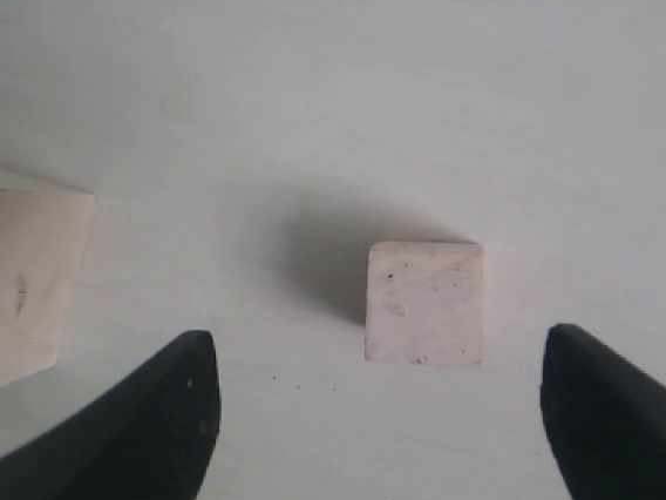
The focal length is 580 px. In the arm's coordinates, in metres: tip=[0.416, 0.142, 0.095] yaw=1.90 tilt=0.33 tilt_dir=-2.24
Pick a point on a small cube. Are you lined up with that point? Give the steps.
Small cube: pixel (426, 321)
Going straight down, the gripper lands at: (414, 292)
Gap right in the picture ~ 0.004 m
Gap up in the picture ~ -0.010 m
Picture right, in the arm's axes = (cos(yaw), sin(yaw)) = (cos(1.90), sin(1.90)) = (-0.323, 0.946)
Picture up, in the arm's axes = (-sin(yaw), cos(yaw)) = (-0.946, -0.323)
Move = gap right * picture right + gap up * picture up = 0.004 * (-0.323, 0.946) + (-0.010) * (-0.946, -0.323) = (0.008, 0.007) m
Target = tip + move = (0.416, 0.142) + (0.008, 0.007) = (0.424, 0.149) m
Length of the move = sqrt(0.008**2 + 0.007**2) = 0.011 m
Lined up (within 0.02 m)? 0.011 < 0.02, so yes
